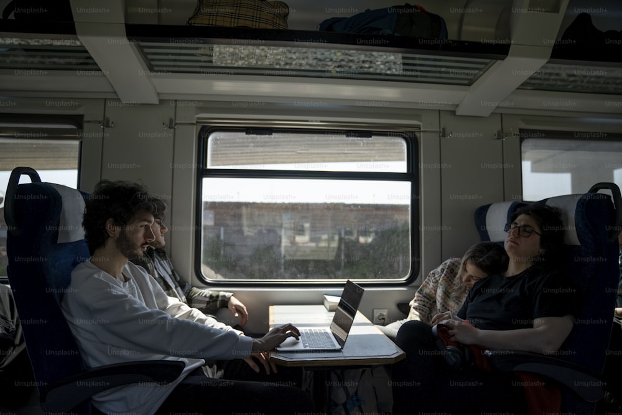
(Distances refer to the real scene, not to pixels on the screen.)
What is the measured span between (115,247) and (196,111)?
1633 mm

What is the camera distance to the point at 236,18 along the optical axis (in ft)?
7.38

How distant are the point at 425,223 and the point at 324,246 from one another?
2.76 feet

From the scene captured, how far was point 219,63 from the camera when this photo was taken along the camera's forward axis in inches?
101

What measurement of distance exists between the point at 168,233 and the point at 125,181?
1.20 metres

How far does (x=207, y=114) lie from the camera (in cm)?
303

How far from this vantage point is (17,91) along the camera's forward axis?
2924 millimetres

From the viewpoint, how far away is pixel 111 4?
214cm

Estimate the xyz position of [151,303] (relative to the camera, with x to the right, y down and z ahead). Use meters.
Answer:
(-0.81, 0.49, 1.96)

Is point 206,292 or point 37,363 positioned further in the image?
point 206,292

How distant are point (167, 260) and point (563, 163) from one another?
3424 mm

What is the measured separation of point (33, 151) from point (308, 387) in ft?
9.01

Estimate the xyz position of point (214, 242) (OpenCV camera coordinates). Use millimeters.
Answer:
(-772, 280, 3094)

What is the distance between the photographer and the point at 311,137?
3211mm

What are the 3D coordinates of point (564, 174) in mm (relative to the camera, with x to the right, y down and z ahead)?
(2234, -291, 3393)

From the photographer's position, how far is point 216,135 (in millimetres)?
3145

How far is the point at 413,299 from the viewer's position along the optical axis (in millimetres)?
2990

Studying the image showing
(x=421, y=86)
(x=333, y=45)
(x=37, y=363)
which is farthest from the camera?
(x=421, y=86)

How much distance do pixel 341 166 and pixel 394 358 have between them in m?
1.81

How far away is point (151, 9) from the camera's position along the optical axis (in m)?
2.62

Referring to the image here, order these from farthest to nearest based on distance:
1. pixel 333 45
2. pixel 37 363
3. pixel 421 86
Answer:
1. pixel 421 86
2. pixel 333 45
3. pixel 37 363

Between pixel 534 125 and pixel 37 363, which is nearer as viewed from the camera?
pixel 37 363

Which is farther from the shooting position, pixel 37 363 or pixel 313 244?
pixel 313 244
